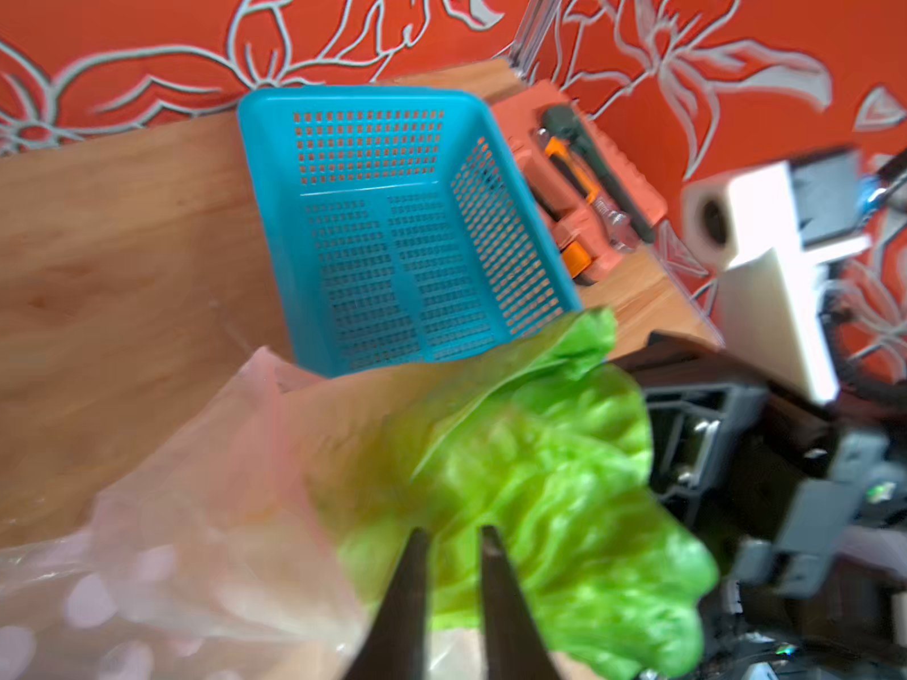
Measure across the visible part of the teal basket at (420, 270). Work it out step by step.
Physical size ≈ 26.2 cm
Edge pixels: (268, 246), (525, 184)
Apparent size = sqrt((525 - 268)^2 + (246 - 184)^2) = 264 px
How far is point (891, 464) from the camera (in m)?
0.146
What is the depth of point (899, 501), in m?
0.148
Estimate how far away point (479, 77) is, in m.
0.624
